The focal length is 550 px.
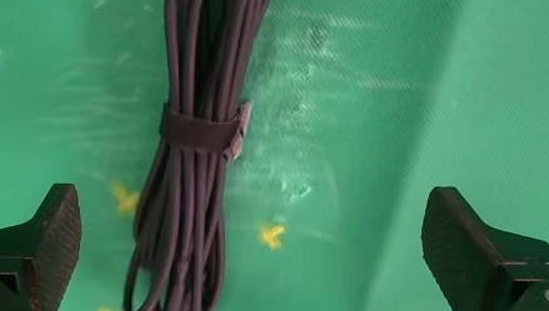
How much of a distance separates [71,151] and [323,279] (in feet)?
0.363

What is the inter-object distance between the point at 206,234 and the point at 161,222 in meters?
0.018

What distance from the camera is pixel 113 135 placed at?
202 millimetres

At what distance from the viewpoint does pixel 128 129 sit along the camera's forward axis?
0.202m

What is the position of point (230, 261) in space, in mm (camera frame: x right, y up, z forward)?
(-18, -43, 216)

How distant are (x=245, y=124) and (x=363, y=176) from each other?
48 millimetres

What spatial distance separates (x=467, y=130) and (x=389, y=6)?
0.053 metres

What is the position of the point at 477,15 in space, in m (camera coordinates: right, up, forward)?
(0.068, 0.047, 0.192)

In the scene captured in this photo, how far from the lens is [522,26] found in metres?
0.193

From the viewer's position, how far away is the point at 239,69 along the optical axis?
18.2cm

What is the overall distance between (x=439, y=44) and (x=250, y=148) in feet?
0.247

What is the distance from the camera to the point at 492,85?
0.198 m

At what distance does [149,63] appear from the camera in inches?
7.70

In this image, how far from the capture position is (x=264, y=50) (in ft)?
0.637

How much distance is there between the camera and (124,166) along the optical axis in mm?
205

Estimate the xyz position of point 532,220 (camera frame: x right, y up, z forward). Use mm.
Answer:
(95, -24, 212)

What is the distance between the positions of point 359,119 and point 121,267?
111 millimetres

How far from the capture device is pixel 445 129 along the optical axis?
202 millimetres
